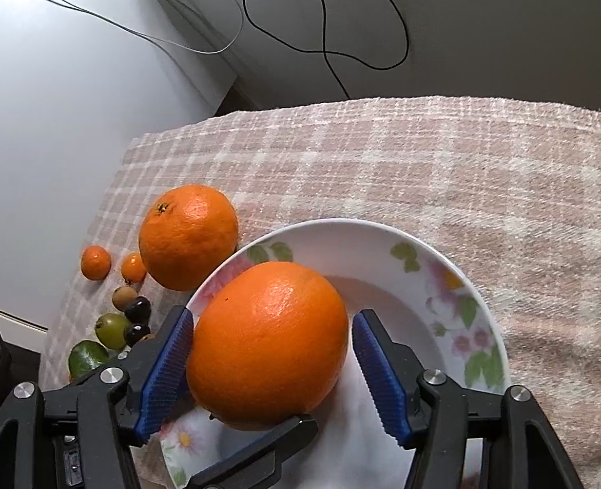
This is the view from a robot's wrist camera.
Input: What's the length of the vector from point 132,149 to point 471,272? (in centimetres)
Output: Estimated: 45.7 cm.
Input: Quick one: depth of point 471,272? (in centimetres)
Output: About 14.2 cm.
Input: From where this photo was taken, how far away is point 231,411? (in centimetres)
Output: Somewhere near 10.3 cm.
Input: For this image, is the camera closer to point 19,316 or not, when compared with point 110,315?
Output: nope
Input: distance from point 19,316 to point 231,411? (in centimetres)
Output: Around 46.8 cm, point to point.
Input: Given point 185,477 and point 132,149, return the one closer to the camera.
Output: The nearer one is point 185,477.
